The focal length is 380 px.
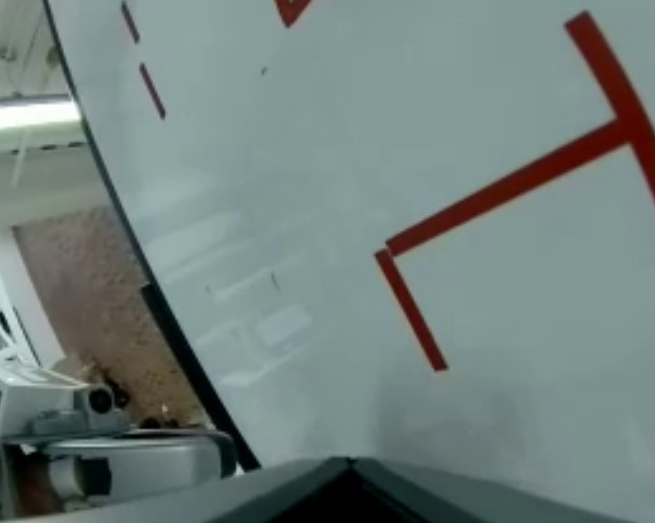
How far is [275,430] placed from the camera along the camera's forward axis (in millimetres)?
396

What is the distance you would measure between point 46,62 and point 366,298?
8.008ft

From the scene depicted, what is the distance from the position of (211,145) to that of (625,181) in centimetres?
27.5

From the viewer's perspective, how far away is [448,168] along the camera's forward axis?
0.173 metres

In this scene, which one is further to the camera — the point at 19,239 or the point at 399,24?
the point at 19,239

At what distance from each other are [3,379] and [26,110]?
77.67 inches

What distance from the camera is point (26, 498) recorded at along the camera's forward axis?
0.555 ft

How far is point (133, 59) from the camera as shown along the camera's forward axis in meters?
0.337

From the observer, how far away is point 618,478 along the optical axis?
6.20 inches

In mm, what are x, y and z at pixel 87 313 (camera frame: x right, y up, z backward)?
(-2566, -548, -3745)

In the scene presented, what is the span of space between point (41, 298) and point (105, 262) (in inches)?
81.85

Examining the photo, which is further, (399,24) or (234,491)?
(399,24)

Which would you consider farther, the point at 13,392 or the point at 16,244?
the point at 16,244

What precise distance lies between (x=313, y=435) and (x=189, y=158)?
0.278m

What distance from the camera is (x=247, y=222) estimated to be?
29.5 centimetres

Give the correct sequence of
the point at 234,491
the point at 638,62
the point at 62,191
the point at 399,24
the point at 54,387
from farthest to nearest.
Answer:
the point at 62,191 > the point at 54,387 > the point at 399,24 > the point at 638,62 > the point at 234,491

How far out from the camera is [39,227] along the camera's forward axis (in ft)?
13.038

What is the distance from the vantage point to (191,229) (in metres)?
0.362

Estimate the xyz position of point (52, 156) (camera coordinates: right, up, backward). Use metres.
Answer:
(-1.934, 0.734, -2.345)

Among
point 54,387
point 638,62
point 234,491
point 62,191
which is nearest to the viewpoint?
point 234,491

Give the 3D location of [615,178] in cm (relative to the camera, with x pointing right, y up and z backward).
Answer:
(11.2, 3.3, -12.5)

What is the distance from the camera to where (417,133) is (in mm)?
177

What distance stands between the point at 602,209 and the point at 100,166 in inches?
22.13
